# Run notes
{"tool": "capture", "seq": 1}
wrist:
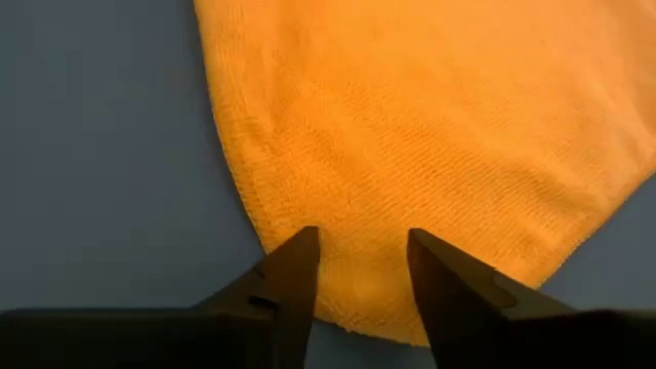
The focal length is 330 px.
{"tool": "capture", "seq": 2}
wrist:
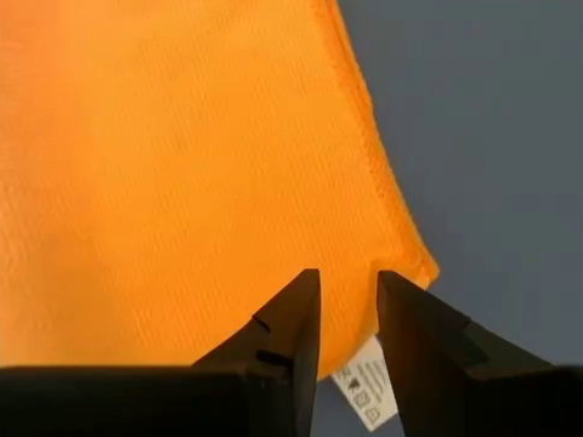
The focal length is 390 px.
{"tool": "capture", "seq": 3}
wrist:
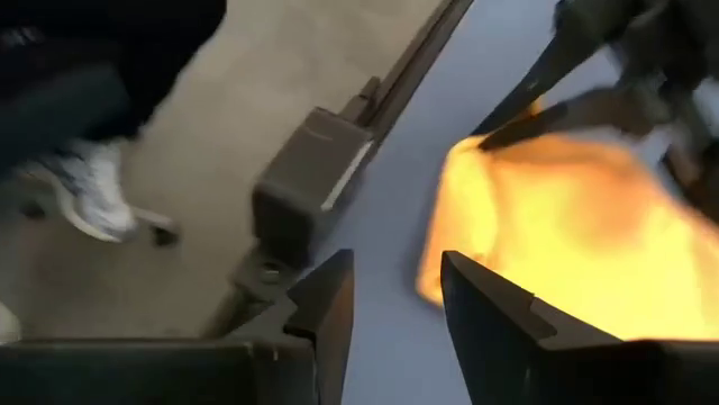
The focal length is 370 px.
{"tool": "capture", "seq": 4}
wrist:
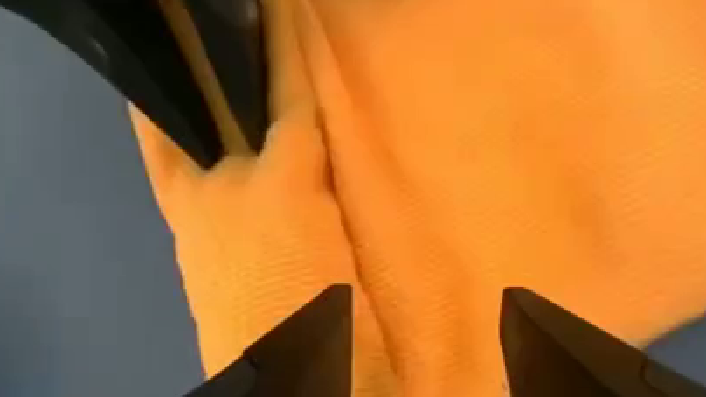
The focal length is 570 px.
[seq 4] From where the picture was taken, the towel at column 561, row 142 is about 14 centimeters away.
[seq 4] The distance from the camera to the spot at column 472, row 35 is 16 centimeters.
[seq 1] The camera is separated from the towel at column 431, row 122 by 14 centimeters.
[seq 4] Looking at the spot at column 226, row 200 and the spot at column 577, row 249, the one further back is the spot at column 226, row 200.
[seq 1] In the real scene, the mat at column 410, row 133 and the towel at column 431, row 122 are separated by 1 centimeter, point to point.
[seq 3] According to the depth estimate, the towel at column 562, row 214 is 20 centimeters from the camera.
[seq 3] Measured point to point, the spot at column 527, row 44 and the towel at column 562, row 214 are 18 centimeters apart.
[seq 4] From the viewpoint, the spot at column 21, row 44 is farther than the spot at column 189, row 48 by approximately 8 centimeters.
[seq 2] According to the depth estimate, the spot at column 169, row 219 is 14 centimeters from the camera.
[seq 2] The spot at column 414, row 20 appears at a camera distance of 16 centimeters.
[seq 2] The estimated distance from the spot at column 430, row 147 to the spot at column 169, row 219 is 11 centimeters.
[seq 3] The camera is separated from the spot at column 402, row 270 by 17 centimeters.
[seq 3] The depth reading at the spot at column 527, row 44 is 31 centimeters.
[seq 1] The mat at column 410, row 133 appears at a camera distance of 14 centimeters.
